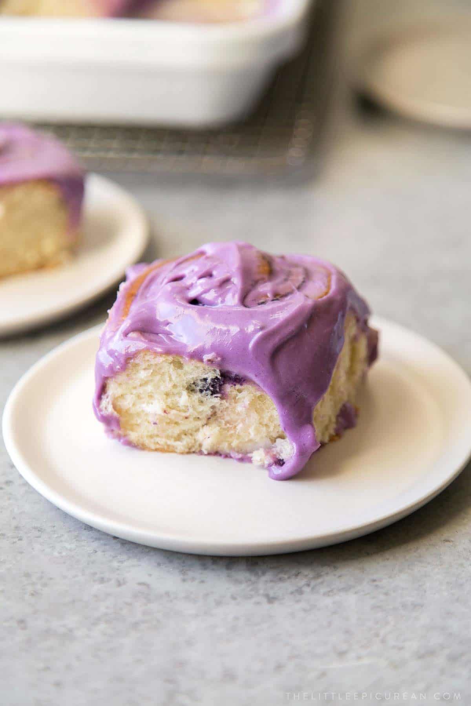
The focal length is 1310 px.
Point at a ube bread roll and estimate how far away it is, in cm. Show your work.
Position in the image: (234, 356)
Opposite edges: (96, 365), (376, 348)
Size in pixels = √((376 − 96)² + (365 − 348)²) = 281 px
Real size ≈ 10.0 cm
Distance = focal length × real size ÷ size in pixels = 1310 × 10.0 ÷ 281 = 46.6 cm
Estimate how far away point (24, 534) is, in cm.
45.8
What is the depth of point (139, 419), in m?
0.478
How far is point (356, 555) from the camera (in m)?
0.445
